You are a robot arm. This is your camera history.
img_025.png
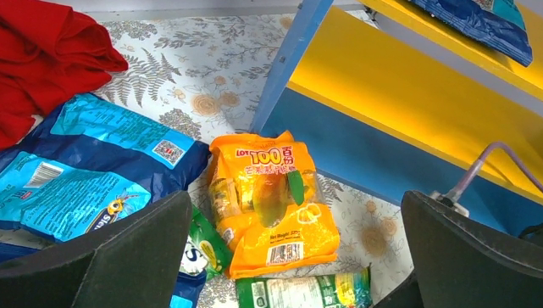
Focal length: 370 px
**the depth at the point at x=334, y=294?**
41.9 cm.

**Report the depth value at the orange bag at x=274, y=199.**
42.6 cm.

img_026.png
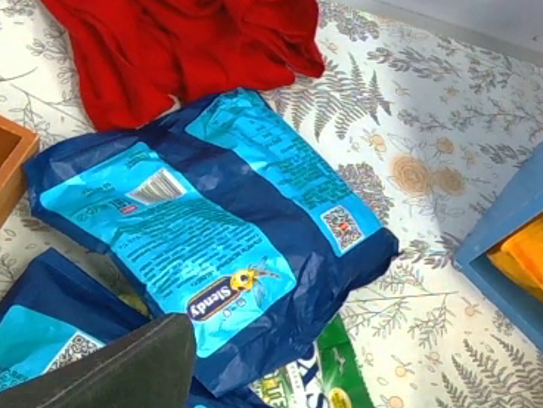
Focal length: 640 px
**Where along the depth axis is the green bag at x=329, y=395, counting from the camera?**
Around 41.0 cm.

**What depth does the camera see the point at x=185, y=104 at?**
48.6 cm, roughly.

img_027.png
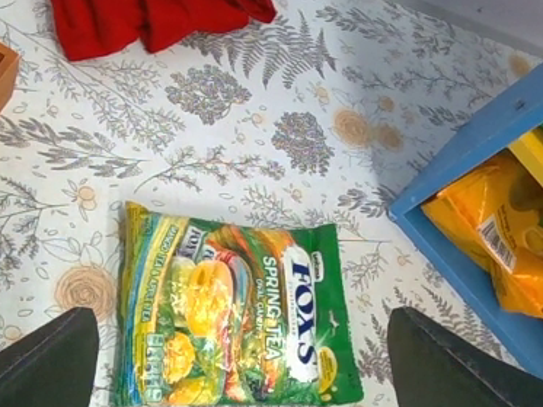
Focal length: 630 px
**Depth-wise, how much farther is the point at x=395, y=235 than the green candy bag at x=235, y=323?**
It's 13.2 cm deeper.

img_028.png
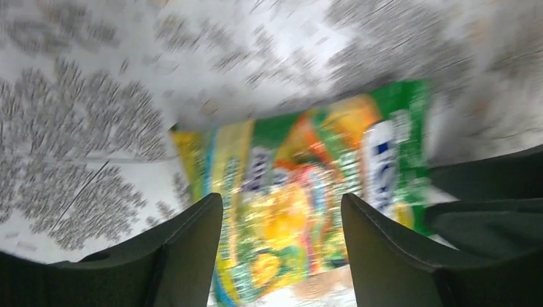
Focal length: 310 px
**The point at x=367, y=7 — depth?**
Roughly 19.6 cm from the viewpoint.

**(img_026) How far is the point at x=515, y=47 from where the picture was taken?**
68.8 cm or so.

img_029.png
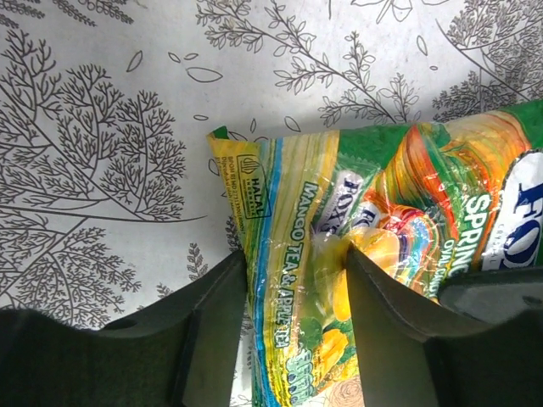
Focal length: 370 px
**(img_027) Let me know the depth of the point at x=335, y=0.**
64.0 cm or so.

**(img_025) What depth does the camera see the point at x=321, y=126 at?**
Estimated at 59.1 cm.

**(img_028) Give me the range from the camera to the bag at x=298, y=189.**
18.7 cm, roughly.

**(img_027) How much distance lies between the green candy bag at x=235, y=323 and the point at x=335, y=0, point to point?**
About 37.5 cm apart.

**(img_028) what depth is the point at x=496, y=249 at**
Its depth is about 16.3 cm.

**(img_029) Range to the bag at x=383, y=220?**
Estimated at 13.2 cm.

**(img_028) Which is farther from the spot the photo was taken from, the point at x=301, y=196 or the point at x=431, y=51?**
The point at x=431, y=51 is further away.

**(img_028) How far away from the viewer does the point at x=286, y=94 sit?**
Somewhere near 19.9 cm.

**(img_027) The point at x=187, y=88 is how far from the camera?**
Approximately 50.4 cm.

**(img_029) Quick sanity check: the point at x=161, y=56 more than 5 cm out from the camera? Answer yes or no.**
yes

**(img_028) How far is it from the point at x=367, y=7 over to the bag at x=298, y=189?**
Straight line: 12.4 cm.

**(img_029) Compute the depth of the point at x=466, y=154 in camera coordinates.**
Somewhere near 13.1 cm.

